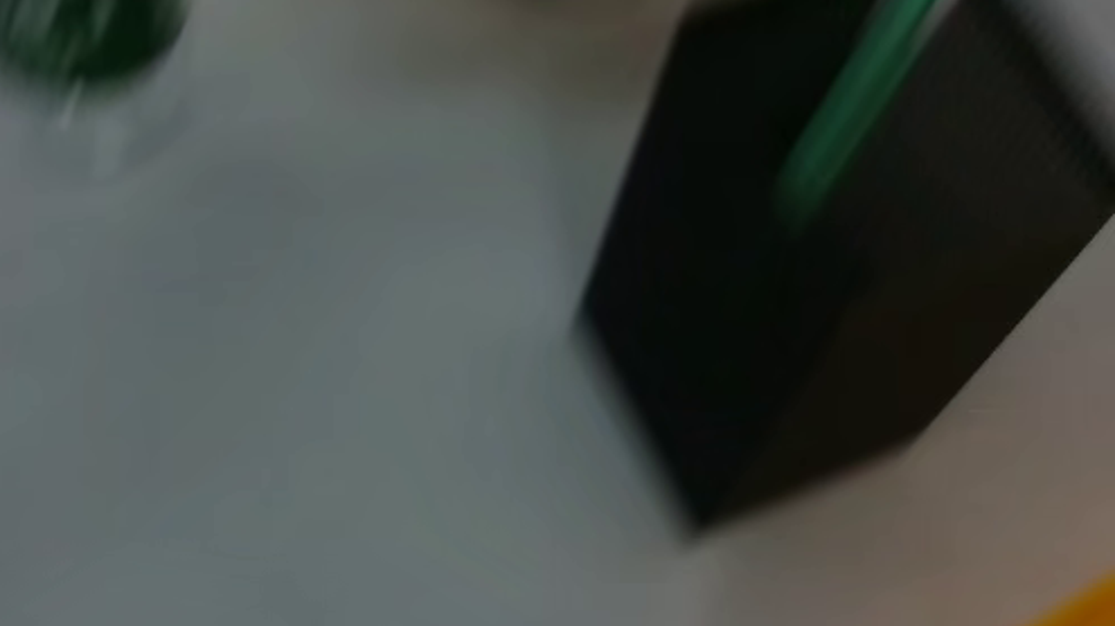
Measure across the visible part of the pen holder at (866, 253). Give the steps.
Actual size ≈ 12.7 cm
Edge pixels: (588, 337), (1063, 84)
Apparent size = √((1063 − 588)² + (337 − 84)²) = 538 px
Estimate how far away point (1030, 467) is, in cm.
36.6
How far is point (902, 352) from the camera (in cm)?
30.5
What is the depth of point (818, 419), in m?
0.321
